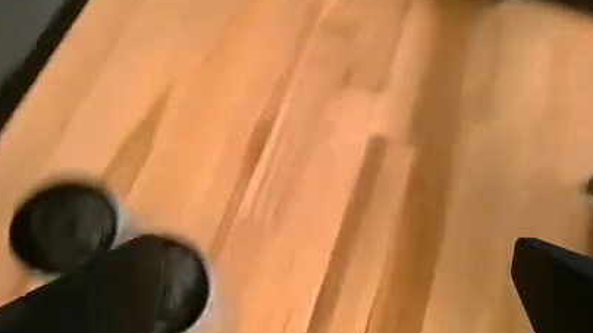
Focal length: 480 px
[request] What's the distance to the point at x=169, y=188 from the camera position? [mm] Answer in JSON.
[reply] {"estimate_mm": 419}
[request] Please tell me the depth of the point at x=298, y=317 as seen from the camera. [mm] Answer in JSON.
[reply] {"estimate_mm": 380}
[request] Hey, which is nearer the camera, the point at x=471, y=9 or the point at x=122, y=162? Answer in JSON.
[reply] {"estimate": "point at x=122, y=162"}
[request] Depth of the point at x=429, y=113 from the viewer? [mm] Answer in JSON.
[reply] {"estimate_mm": 457}
[request] Guess how far the point at x=284, y=126 is from the lens. [mm] Answer in JSON.
[reply] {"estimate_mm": 446}
[request] For this image, determine the depth of the point at x=263, y=15. [mm] Answer in JSON.
[reply] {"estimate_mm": 495}
[request] Can you measure the point at x=429, y=113 to the point at x=169, y=188? [mm] Answer in JSON.
[reply] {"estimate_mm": 252}
